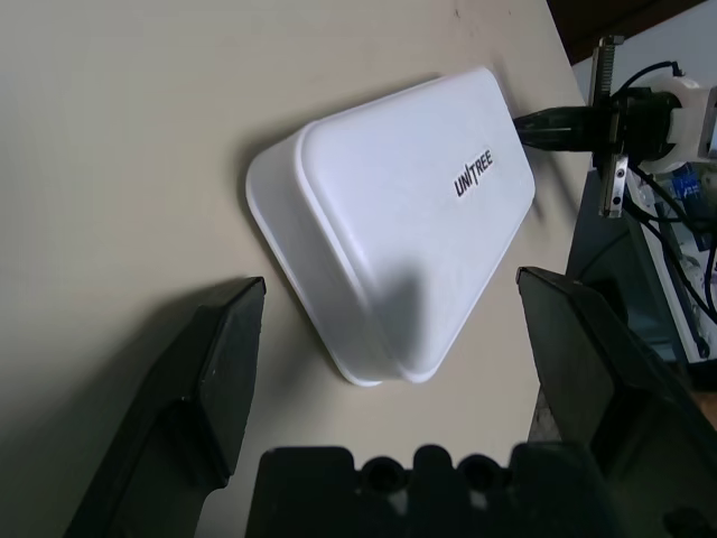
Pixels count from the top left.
Question: nearer the camera? pixel [294, 315] or pixel [419, 139]
Answer: The closer one is pixel [294, 315].

Question: Camera distance of pixel [180, 47] in cm?
Answer: About 12.7 cm from the camera.

Question: What distance separates pixel [198, 247] from the camera in cm?
Answer: 11.9 cm, roughly.

Question: Which has the larger distance to the camera, pixel [312, 377] or pixel [182, 439]?
Answer: It would be pixel [312, 377].

